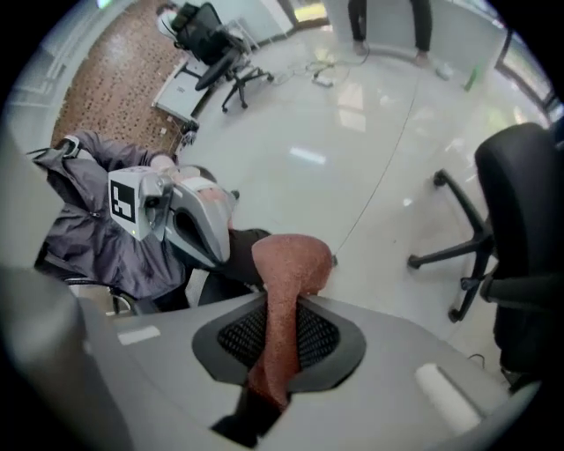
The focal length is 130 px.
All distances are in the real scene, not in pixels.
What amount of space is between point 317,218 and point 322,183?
0.608 ft

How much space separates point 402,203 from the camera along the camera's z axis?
48.0 cm

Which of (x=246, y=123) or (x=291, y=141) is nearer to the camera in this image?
(x=291, y=141)

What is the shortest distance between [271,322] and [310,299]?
0.033 meters

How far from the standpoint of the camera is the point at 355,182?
58.9cm

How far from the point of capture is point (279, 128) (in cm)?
82.5

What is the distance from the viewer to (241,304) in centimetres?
7.5

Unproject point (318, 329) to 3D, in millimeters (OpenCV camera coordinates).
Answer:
(22, 63, 68)

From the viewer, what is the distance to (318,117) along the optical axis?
0.693 metres

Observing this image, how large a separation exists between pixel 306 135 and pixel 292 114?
0.248 metres

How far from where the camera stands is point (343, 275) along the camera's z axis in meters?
0.567

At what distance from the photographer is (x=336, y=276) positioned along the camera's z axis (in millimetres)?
581

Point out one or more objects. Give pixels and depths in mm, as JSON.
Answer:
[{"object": "cloth", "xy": [288, 269], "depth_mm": 98}]

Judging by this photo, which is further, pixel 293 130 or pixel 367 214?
pixel 293 130

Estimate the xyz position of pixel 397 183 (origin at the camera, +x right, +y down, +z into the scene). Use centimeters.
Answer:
(53.6, -20.2, 49.4)

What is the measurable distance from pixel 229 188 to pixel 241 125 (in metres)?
0.636

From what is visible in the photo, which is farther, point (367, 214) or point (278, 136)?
point (278, 136)

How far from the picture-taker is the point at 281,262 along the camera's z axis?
10.0 cm
